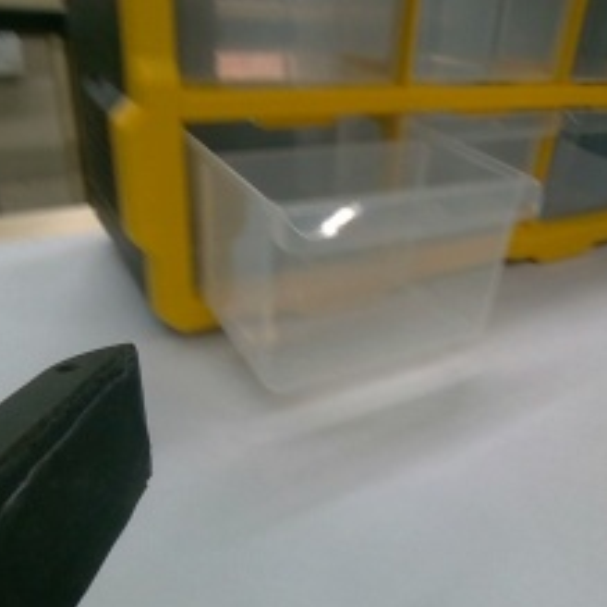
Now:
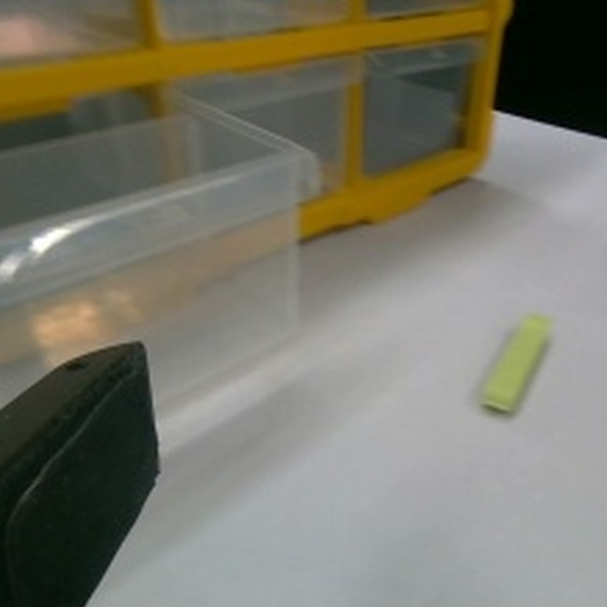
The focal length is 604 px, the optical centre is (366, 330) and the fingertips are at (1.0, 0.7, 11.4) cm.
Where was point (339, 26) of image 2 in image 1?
[546, 85]
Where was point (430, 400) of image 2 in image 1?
[593, 415]
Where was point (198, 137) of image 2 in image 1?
[426, 159]
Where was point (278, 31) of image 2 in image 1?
[497, 84]
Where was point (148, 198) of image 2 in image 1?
[414, 194]
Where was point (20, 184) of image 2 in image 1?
[294, 176]
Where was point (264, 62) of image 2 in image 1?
[482, 107]
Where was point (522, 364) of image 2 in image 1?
out of view
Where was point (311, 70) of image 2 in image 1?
[517, 119]
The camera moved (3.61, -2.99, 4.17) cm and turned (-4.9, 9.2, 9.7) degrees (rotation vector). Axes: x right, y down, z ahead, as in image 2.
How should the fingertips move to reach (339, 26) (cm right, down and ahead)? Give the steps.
In image 1: (546, 85)
Lens distortion: small
Without the rotation = (546, 85) rotated by (4.9, -9.2, -9.7) degrees = (402, 12)
Parallax in x = 402 - 339 = 63 px
Pixels from centre = 402 - 366 = 36 px
Depth = (focal length × move right - pixels from centre × move ahead) / parallax = (604 × 3.61 - 36 × 4.17) / 63 = (2180.44 - 150.12) / 63 = 2030.32 / 63 = 32.2 cm
Right of the camera = (x - centre x) × depth / focal length = (339 - 366) × 32.2 / 604 = -1.4 cm
Down from the camera = (y - centre y) × depth / focal length = (26 - 330) × 32.2 / 604 = -16.2 cm
Offset = (right, down, depth) - fingertips = (-1.4, -16.2, 32.2) - (1.0, 0.7, 11.4) = (-2.4, -16.9, 20.8) cm
Between the fingers? no
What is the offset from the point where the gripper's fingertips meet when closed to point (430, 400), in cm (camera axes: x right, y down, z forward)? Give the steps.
In image 1: (593, 415)
Lens distortion: small
Without the rotation = (593, 415) rotated by (4.9, -9.2, -9.7) degrees = (493, 331)
Parallax in y = 331 - 400 = -69 px
Pixels from centre = 331 - 330 = 1 px
Depth = (focal length × move down - pixels from centre × move ahead) / parallax = (604 × (-2.99) - 1 × 4.17) / (-69) = (-1805.96 - 4.17) / (-69) = -1810.13 / (-69) = 26.2 cm
Right of the camera = (x - centre x) × depth / focal length = (430 - 366) × 26.2 / 604 = 2.8 cm
Down from the camera = (y - centre y) × depth / focal length = (400 - 330) × 26.2 / 604 = 3.0 cm
Offset = (right, down, depth) - fingertips = (2.8, 3.0, 26.2) - (1.0, 0.7, 11.4) = (1.8, 2.3, 14.8) cm
Between the fingers? no
